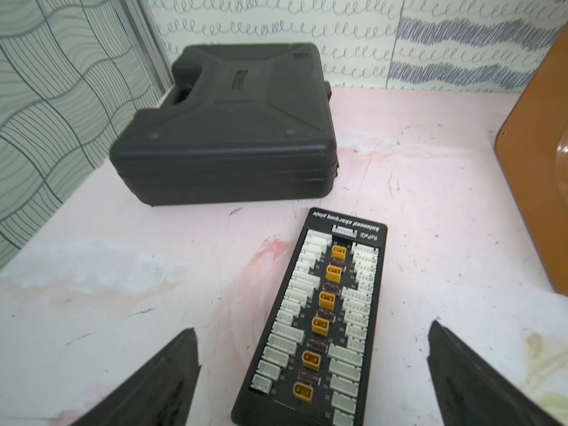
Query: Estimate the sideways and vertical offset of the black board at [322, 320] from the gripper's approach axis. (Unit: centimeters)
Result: right by 0.4 cm; down by 3.8 cm
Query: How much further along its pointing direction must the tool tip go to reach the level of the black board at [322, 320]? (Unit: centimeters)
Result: around 4.0 cm
